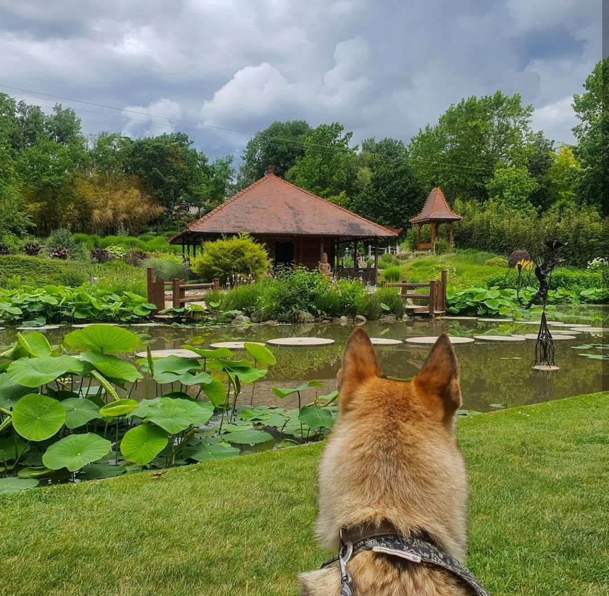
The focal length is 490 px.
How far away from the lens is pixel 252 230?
22422 mm

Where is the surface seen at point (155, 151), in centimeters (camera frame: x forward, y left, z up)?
(5078, 1541, 1515)

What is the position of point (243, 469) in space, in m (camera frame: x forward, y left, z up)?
(3.51, 0.43, -1.23)

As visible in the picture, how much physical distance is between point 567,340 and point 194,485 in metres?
9.65

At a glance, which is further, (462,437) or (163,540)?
(462,437)

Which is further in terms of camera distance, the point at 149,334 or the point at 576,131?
the point at 576,131

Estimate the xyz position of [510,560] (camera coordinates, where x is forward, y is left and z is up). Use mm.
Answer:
(2480, -1042, -1332)

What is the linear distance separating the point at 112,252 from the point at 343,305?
19768mm

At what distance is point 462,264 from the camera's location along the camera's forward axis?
2995 centimetres

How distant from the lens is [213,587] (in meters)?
2.23

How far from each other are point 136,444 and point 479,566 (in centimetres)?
234

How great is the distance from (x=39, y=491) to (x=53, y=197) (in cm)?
4396

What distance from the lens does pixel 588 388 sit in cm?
650

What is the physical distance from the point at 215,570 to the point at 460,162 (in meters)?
54.3

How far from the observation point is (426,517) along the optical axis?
4.01 ft

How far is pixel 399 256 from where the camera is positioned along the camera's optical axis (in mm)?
36562

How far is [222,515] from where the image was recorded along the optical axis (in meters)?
2.86

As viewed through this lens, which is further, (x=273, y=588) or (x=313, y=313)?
(x=313, y=313)

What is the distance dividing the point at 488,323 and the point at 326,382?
28.1 feet

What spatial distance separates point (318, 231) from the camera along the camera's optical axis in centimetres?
2330

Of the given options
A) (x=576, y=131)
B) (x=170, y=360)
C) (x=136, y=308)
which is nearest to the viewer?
(x=170, y=360)

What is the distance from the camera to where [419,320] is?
14875 mm

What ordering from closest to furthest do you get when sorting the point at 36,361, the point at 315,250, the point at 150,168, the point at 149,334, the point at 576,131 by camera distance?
the point at 36,361, the point at 149,334, the point at 315,250, the point at 576,131, the point at 150,168
